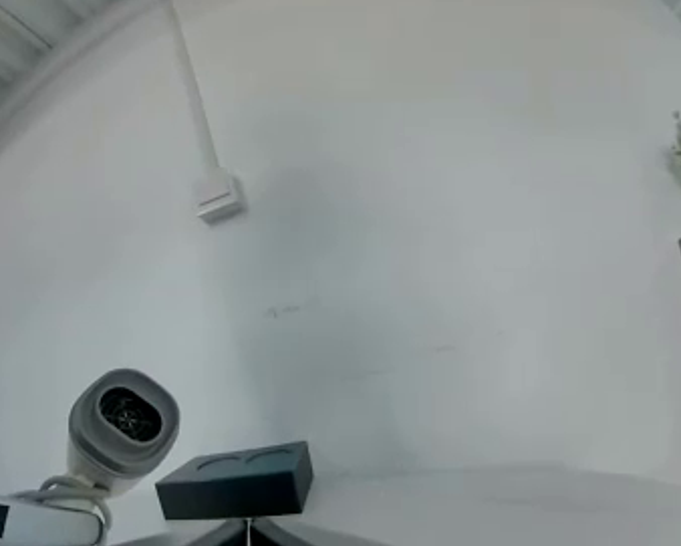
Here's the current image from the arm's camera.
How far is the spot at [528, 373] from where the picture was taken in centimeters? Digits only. 52.1
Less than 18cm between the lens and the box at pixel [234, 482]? No.
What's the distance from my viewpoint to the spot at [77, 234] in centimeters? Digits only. 62.7
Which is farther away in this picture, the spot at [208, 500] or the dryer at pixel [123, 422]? spot at [208, 500]
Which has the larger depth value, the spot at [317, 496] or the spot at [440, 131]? spot at [440, 131]
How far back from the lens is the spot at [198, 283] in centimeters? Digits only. 57.3
